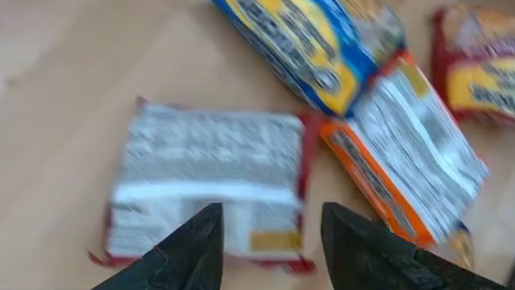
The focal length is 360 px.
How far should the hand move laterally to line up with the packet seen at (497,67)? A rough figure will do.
Right by 8 in
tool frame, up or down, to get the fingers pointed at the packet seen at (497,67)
Up
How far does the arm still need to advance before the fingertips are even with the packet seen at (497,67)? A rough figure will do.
9 in
